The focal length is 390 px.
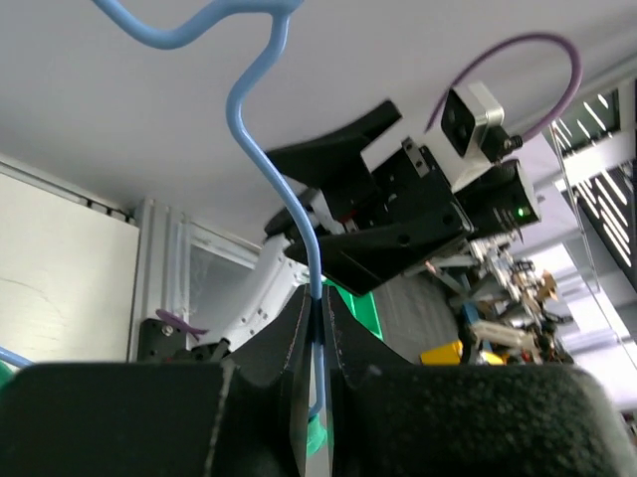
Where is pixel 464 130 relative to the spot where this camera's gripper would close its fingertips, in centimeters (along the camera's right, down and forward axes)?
(11.0, -10.3, 14.5)

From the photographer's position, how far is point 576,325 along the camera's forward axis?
14.377 ft

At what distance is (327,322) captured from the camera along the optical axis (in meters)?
0.102

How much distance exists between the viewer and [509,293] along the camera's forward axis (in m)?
4.029

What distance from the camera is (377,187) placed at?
0.341 m

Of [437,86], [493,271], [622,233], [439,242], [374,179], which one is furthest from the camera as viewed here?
[622,233]

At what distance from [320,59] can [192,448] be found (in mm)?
509

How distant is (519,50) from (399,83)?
0.534 feet

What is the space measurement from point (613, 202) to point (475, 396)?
5.221m

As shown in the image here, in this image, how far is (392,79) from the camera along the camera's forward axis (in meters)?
0.517

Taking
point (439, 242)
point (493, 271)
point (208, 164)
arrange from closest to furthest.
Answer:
point (439, 242), point (208, 164), point (493, 271)

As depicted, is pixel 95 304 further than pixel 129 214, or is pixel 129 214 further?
pixel 129 214

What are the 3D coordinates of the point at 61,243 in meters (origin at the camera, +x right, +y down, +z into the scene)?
(-0.331, -0.001, 0.493)

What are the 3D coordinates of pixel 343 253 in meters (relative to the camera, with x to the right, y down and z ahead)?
(0.016, 0.007, 0.277)

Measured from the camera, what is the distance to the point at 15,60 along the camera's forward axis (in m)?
0.428

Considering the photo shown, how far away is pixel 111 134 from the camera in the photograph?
0.527 m

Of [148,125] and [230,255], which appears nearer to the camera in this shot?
[148,125]

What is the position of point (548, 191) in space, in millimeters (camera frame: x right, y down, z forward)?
(2048, -480, 3479)

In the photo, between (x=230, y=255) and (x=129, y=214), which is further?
(x=230, y=255)

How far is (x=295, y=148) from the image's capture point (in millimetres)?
311

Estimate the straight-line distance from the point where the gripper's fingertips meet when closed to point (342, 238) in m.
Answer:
0.131

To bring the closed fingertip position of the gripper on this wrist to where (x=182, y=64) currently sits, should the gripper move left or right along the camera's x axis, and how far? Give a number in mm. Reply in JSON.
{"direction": "left", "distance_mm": 162}

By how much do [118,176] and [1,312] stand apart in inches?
9.94

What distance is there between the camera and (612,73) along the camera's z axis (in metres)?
0.555

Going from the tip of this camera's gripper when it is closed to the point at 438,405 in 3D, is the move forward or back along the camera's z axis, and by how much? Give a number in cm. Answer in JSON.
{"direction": "back", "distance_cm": 11.8}

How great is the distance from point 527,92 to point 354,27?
0.300 metres

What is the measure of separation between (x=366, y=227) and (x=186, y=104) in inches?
12.45
